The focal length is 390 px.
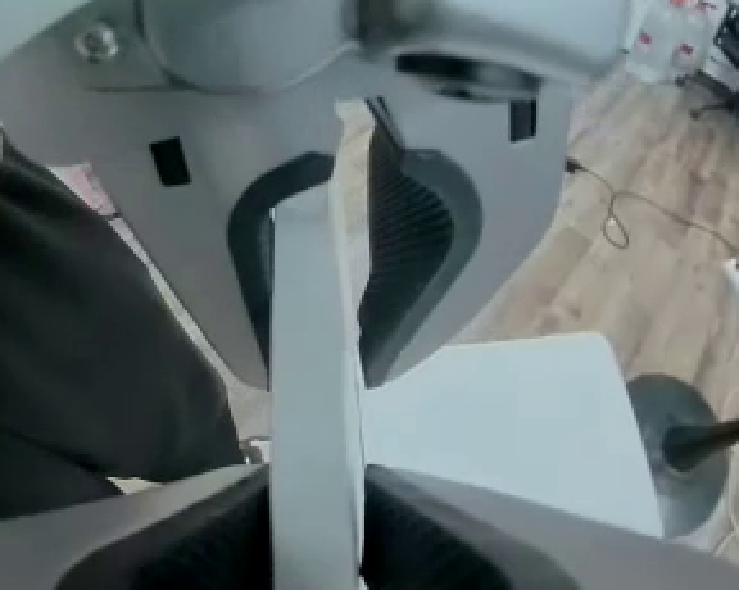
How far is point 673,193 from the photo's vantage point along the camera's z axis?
1.361 meters

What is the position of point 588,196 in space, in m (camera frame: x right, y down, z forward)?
(0.801, -0.351, 1.308)

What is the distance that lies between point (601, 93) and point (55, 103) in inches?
89.25

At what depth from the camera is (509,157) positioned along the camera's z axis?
0.322 feet

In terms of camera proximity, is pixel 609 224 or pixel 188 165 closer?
pixel 188 165

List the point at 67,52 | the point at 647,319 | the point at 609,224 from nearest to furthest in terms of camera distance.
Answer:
1. the point at 67,52
2. the point at 647,319
3. the point at 609,224

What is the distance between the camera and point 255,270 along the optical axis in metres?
0.104

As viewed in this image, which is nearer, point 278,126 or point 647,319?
point 278,126

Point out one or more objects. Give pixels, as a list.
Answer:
- seat (514, 429)

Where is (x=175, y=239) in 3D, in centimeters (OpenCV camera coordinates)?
(-5.1, -1.4, 9.3)

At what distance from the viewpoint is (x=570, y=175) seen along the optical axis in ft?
4.432

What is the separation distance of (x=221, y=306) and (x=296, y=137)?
53mm

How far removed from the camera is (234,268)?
0.332ft

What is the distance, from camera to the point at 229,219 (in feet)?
0.307

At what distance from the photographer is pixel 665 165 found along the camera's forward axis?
57.05 inches

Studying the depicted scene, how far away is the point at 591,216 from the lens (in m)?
1.257

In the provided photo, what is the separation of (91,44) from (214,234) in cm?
6.7

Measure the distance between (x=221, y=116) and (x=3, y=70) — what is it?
0.078 metres
